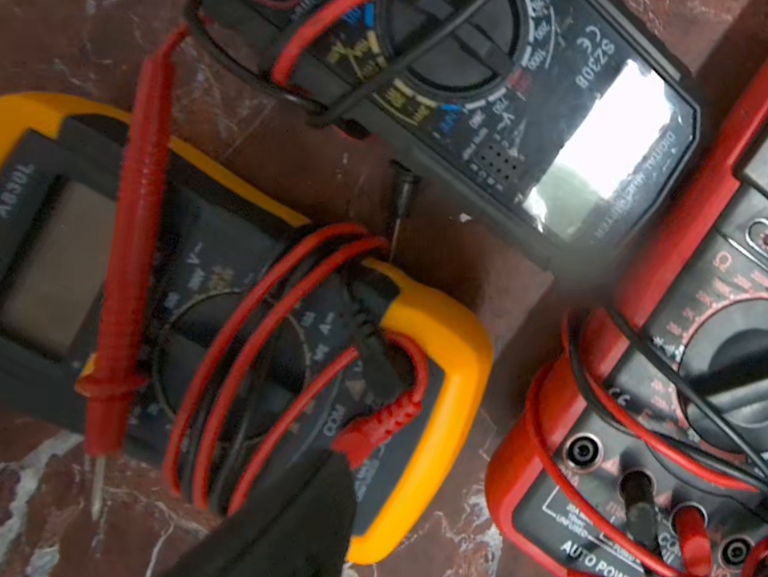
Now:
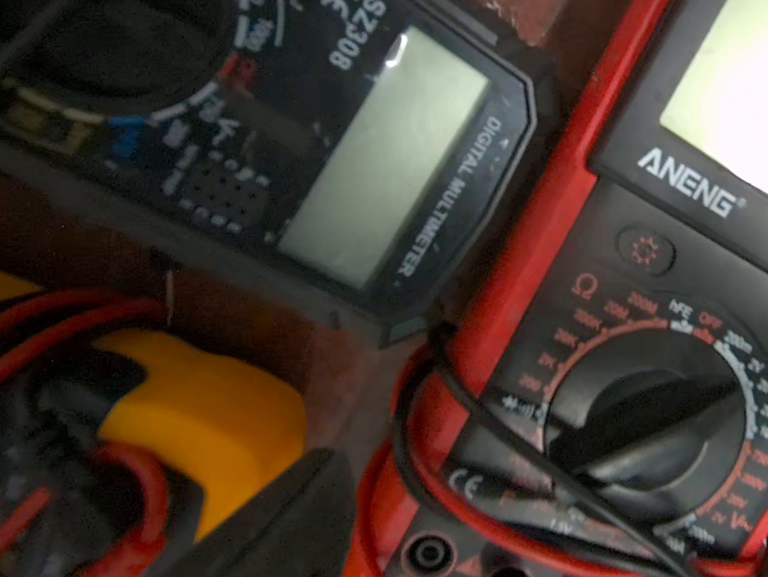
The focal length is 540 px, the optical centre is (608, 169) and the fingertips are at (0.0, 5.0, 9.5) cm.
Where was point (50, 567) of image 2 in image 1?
[336, 413]
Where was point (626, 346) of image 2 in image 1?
[746, 310]
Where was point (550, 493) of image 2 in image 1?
[675, 417]
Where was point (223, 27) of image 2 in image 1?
[517, 52]
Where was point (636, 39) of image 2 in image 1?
out of view
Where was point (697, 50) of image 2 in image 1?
out of view
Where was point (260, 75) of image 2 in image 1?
[532, 86]
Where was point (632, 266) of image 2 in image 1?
[757, 251]
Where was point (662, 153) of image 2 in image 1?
out of view
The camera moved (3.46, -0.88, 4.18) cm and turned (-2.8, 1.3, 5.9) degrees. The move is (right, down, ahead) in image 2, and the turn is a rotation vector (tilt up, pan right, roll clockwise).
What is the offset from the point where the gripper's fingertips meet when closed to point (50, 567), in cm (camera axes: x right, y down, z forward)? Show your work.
Match in image 1: (336, 413)
Lens distortion: small
With the camera's turn undone = (336, 413) rotated by (2.8, -1.3, -5.9) degrees = (352, 411)
Disparity in x = 352 - 50 = 302 px
Pixels from centre = 352 - 608 = -256 px
Depth = (focal length × move right - pixels from centre × move ahead) / disparity = (540 × 3.46 - (-256) × 4.18) / 302 = (1868.4 - (-1070.08)) / 302 = 2938.48 / 302 = 9.7 cm
Right of the camera ≈ -10.1 cm
Down from the camera ≈ 6.7 cm
Offset = (right, down, depth) - fingertips = (-10.1, 6.7, 9.7) - (0.0, 5.0, 9.5) = (-10.1, 1.7, 0.2) cm
Between the fingers? no
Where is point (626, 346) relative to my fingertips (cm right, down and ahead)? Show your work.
Match in image 1: (746, 310)
Lens distortion: small
With the camera's turn undone = (746, 310) rotated by (2.8, -1.3, -5.9) degrees = (744, 267)
Disparity in x = 744 - 626 = 118 px
Pixels from centre = 744 - 608 = 136 px
Depth = (focal length × move right - pixels from centre × move ahead) / disparity = (540 × 3.46 - 136 × 4.18) / 118 = (1868.4 - 568.48) / 118 = 1299.92 / 118 = 11.0 cm
Right of the camera ≈ 0.4 cm
Down from the camera ≈ 3.4 cm
Offset = (right, down, depth) - fingertips = (0.4, 3.4, 11.0) - (0.0, 5.0, 9.5) = (0.4, -1.6, 1.5) cm
Between the fingers? no
